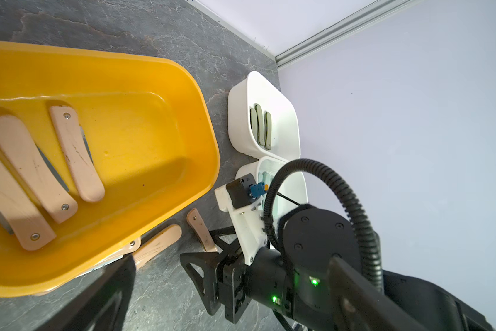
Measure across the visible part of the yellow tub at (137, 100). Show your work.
Real size ≈ 17.3 cm
Edges: (80, 49), (80, 273)
Size in the image = 273 - 49 = 224 px
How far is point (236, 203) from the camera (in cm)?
20.6
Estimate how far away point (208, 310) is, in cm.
21.0
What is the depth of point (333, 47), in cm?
63.0
